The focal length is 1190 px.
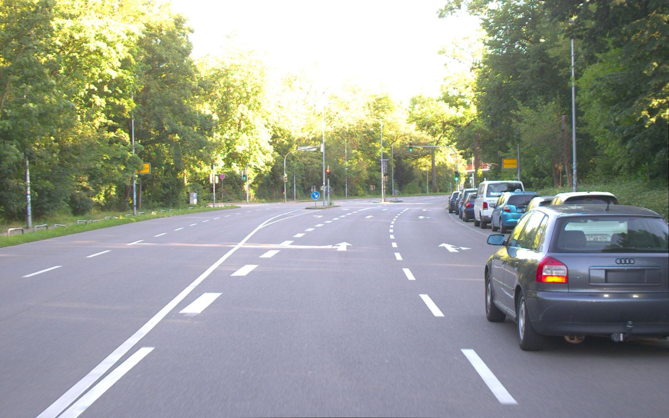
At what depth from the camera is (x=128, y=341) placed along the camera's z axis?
11.7 meters

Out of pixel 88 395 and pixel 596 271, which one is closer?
pixel 88 395

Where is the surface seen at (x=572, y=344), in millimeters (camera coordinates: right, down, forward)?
(2063, 1195, 10264)

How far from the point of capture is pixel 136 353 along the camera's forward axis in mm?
10961

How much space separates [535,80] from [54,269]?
53067 millimetres

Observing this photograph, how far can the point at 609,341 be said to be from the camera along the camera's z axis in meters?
10.1

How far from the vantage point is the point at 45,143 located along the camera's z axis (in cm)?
5153

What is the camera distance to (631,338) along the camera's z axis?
395 inches

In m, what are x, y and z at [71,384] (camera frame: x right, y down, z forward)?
(-2.01, 1.38, 9.20)

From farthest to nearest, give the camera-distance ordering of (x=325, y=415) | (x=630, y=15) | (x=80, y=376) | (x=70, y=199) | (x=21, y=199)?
1. (x=70, y=199)
2. (x=21, y=199)
3. (x=630, y=15)
4. (x=80, y=376)
5. (x=325, y=415)

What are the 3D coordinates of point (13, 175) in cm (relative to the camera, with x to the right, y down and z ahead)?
(-1329, -123, 4981)

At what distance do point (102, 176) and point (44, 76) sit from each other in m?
20.5

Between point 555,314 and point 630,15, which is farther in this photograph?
point 630,15

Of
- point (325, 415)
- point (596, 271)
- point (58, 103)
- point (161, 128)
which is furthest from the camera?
point (161, 128)

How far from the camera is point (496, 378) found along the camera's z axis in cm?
972

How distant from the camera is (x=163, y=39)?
78063 mm

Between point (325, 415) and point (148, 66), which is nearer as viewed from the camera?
point (325, 415)

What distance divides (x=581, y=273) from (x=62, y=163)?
48441mm

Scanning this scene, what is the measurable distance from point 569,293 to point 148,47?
62532 mm

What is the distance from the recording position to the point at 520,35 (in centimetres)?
7170

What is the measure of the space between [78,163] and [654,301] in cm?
4969

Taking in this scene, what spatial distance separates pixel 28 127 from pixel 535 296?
39060 mm

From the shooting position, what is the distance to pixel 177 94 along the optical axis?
262ft
